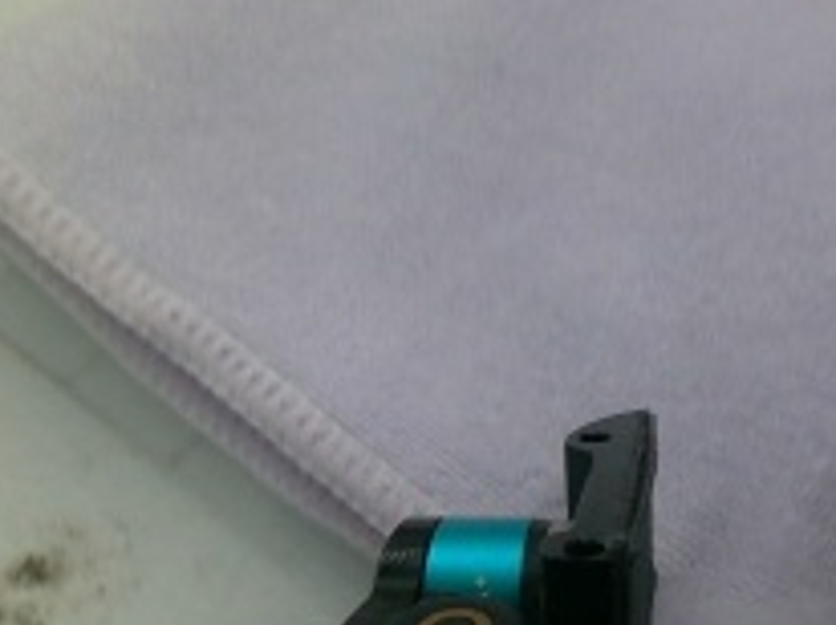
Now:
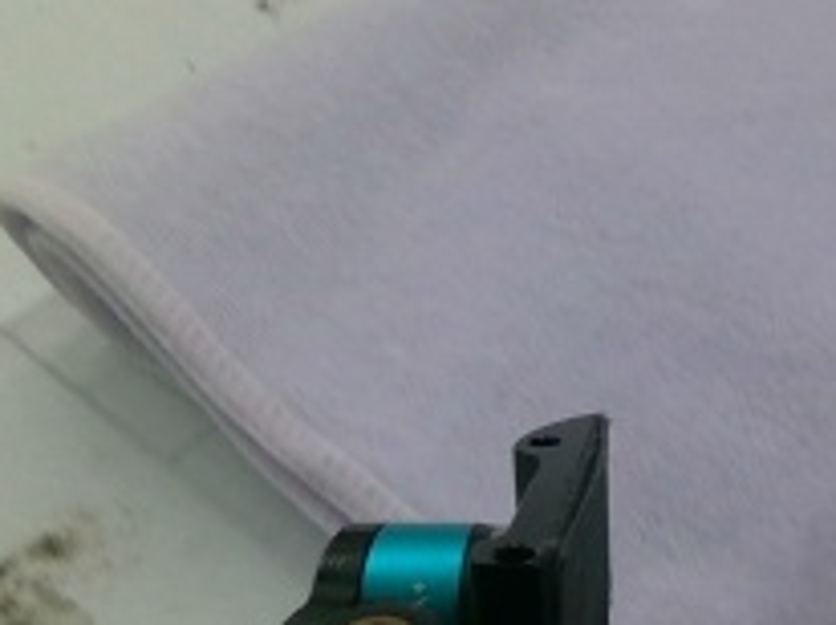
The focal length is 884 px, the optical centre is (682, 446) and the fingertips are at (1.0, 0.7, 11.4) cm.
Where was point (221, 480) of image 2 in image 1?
[225, 484]
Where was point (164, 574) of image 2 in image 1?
[168, 603]
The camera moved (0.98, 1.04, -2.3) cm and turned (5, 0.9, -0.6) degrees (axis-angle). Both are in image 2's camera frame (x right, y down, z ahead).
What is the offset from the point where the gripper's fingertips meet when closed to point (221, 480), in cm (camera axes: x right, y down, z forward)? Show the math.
Match in image 1: (225, 484)
Lens distortion: small
Corrected for the turn = (225, 484) rotated by (-5, -0.9, 0.6) degrees = (203, 557)
Shift in y = 557 - 480 = 77 px
Pixels from centre = 557 - 446 = 111 px
Depth = (focal length * move down - pixels from centre * move ahead) / shift = (884 * 1.04 - 111 * (-2.3)) / 77 = (919.36 - (-255.3)) / 77 = 1174.66 / 77 = 15.3 cm
Right of the camera = (x - centre x) * depth / focal length = (221 - 682) * 15.3 / 884 = -8.0 cm
Down from the camera = (y - centre y) * depth / focal length = (480 - 446) * 15.3 / 884 = 0.6 cm
Offset = (right, down, depth) - fingertips = (-8.0, 0.6, 15.3) - (1.0, 0.7, 11.4) = (-9.0, -0.1, 3.9) cm
Between the fingers? no
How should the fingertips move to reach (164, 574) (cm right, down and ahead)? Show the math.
Match in image 1: (168, 603)
Lens distortion: small
Corrected for the turn = (168, 603) rotated by (-5, -0.9, 0.6) degrees = (137, 680)
Shift in y = 680 - 574 = 106 px
Pixels from centre = 680 - 446 = 234 px
Depth = (focal length * move down - pixels from centre * move ahead) / shift = (884 * 1.04 - 234 * (-2.3)) / 106 = (919.36 - (-538.2)) / 106 = 1457.56 / 106 = 13.8 cm
Right of the camera = (x - centre x) * depth / focal length = (164 - 682) * 13.8 / 884 = -8.1 cm
Down from the camera = (y - centre y) * depth / focal length = (574 - 446) * 13.8 / 884 = 2.0 cm
Offset = (right, down, depth) - fingertips = (-8.1, 2.0, 13.8) - (1.0, 0.7, 11.4) = (-9.1, 1.3, 2.4) cm
Between the fingers? no
